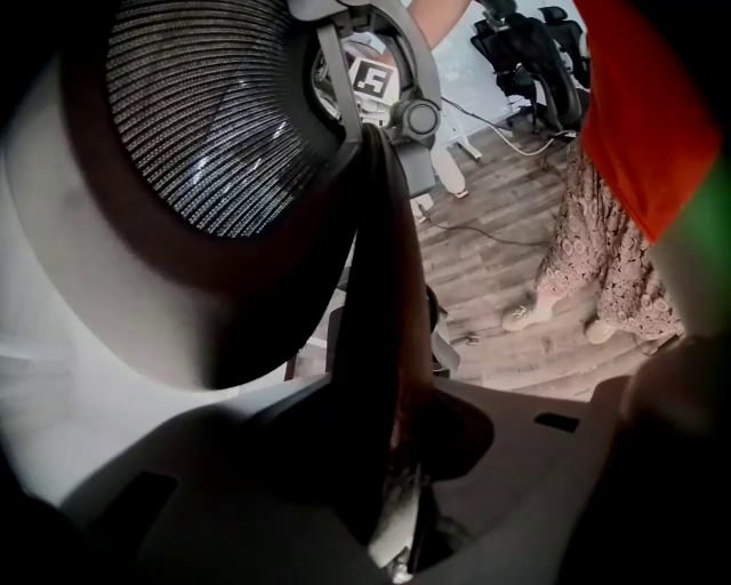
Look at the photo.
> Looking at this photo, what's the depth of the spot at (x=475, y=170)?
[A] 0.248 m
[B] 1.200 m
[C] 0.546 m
B
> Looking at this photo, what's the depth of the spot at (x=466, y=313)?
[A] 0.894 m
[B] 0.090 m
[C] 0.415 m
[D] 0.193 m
A
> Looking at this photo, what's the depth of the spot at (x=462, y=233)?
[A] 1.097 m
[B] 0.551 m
A
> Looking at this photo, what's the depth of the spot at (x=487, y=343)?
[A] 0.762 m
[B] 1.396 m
A
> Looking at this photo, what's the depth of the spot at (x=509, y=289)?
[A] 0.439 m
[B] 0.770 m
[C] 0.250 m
B
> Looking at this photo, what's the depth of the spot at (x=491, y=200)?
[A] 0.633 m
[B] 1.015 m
B
